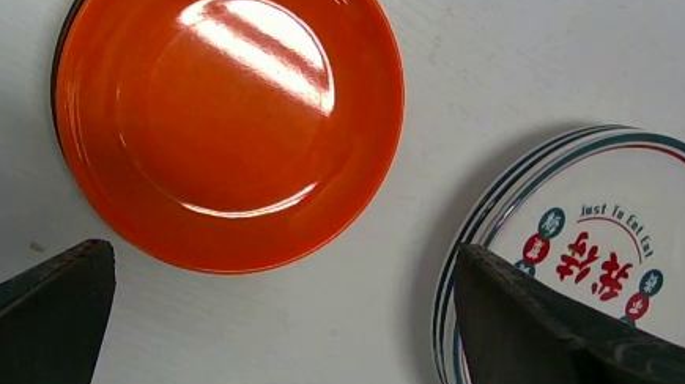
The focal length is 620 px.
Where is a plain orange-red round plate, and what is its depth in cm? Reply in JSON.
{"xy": [229, 70], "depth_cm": 27.2}
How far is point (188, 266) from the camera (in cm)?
27.5
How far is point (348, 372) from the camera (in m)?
0.35
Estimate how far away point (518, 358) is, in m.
0.10
